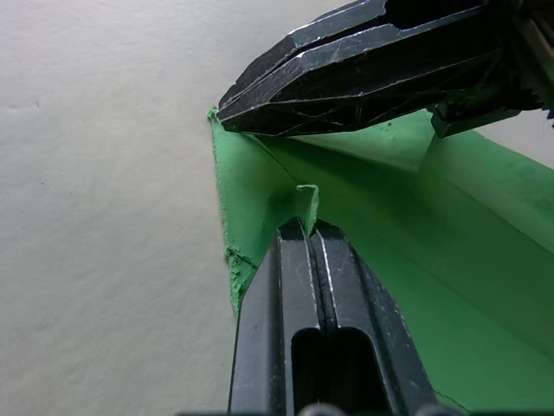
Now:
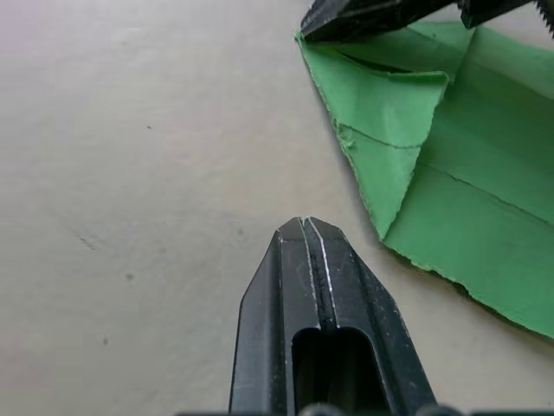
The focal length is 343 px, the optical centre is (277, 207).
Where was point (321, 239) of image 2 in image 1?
on the gripper
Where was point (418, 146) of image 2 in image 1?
hidden
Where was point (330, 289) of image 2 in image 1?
on the gripper
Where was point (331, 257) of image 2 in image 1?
on the gripper
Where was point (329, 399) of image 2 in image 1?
on the gripper
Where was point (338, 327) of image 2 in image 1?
on the gripper
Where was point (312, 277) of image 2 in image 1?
on the gripper
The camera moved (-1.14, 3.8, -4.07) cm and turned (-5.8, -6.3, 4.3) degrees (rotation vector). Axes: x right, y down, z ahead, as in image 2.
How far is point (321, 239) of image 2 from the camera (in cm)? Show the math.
Same point in image 1: it moves with the camera, so can't triangulate
Depth by eye ≈ 7.4 cm
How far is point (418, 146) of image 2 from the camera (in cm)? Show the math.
Same point in image 1: hidden, so can't triangulate
Depth by eye ≈ 11.5 cm
